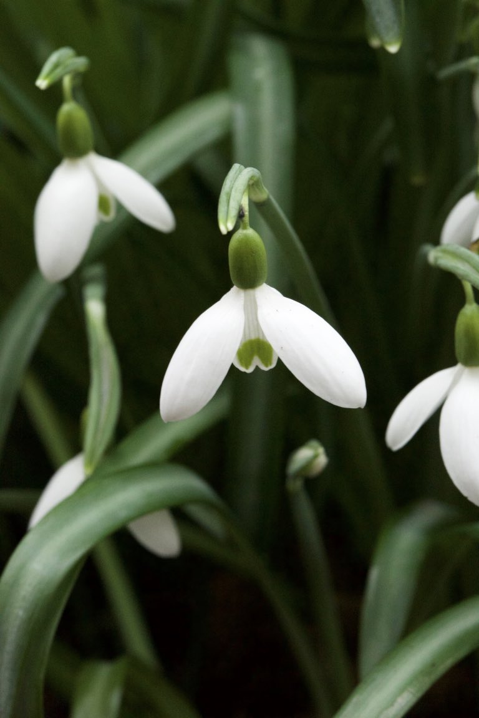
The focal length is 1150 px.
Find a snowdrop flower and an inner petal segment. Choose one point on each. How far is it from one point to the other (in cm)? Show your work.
Snowdrop flower: pixel (257, 341), depth ~ 14.0 cm
Inner petal segment: pixel (254, 340), depth ~ 14.0 cm
Offset across the image ~ 0.1 cm
Depth offset = 14.0 - 14.0 = 0.0 cm
Distance = sqrt(offset across the image**2 + depth offset**2) = sqrt(0.1**2 + 0.0**2) = 0.1 cm
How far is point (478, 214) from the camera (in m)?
0.159
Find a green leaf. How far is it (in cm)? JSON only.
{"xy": [99, 374], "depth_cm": 16.9}
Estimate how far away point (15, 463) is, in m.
0.253
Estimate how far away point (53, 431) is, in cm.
21.6
